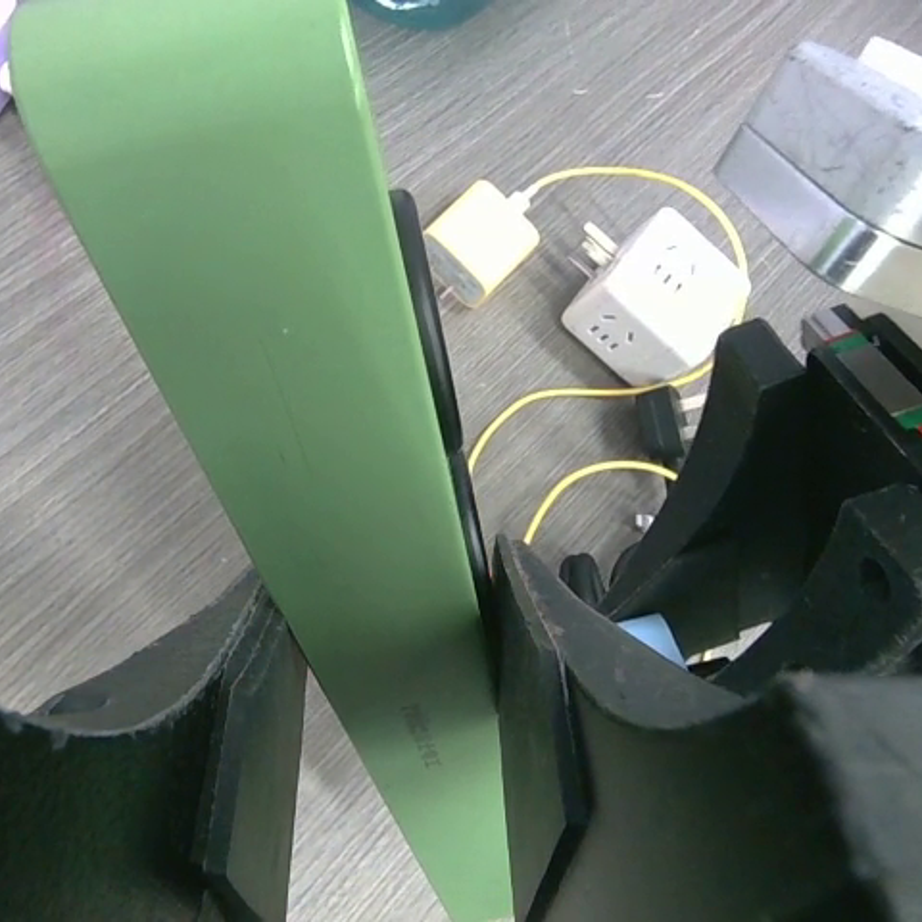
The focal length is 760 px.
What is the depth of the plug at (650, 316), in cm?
34.4
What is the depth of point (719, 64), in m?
0.448
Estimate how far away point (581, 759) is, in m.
0.068
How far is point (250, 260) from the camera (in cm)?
7.7
